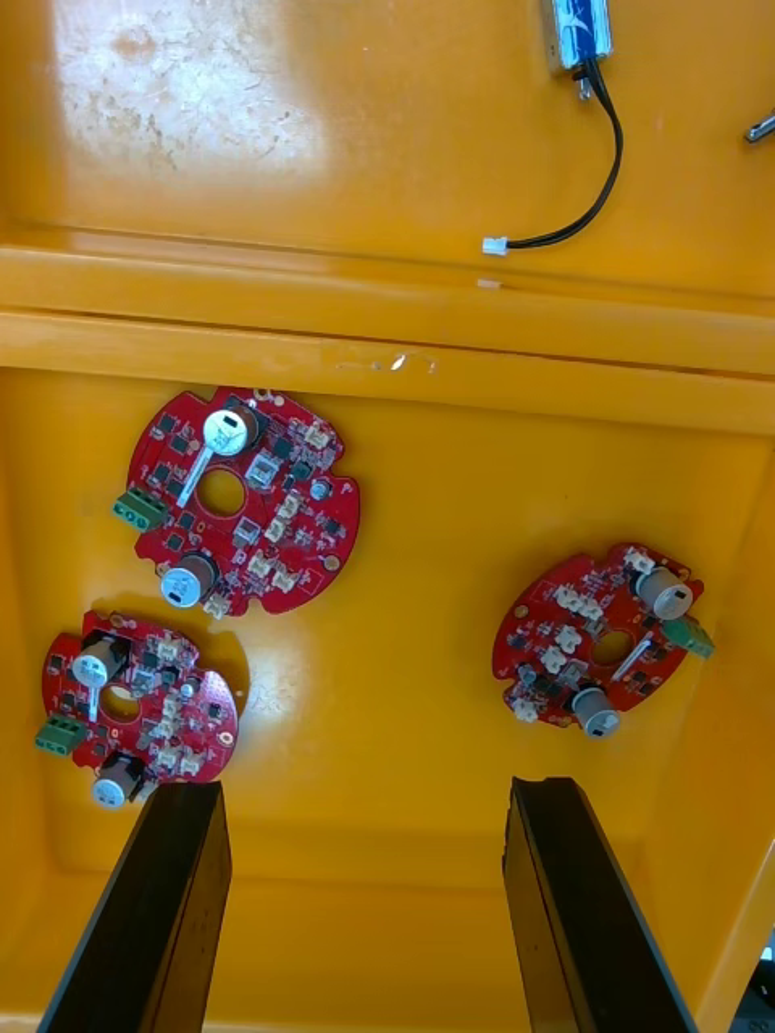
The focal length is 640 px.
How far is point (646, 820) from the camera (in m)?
0.318
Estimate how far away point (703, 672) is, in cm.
28.4
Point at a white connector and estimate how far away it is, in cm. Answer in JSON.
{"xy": [491, 246], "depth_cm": 21.6}
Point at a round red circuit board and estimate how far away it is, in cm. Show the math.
Location: (541, 665)
Endpoints: (518, 713), (671, 560)
Size in pixels = sqrt((671 - 518)**2 + (713 - 560)**2) = 216 px
Real size ~ 9.1 cm
Depth = focal length * real size / size in pixels = 640 * 9.1 / 216 = 27.0 cm
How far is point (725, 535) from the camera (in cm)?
26.0
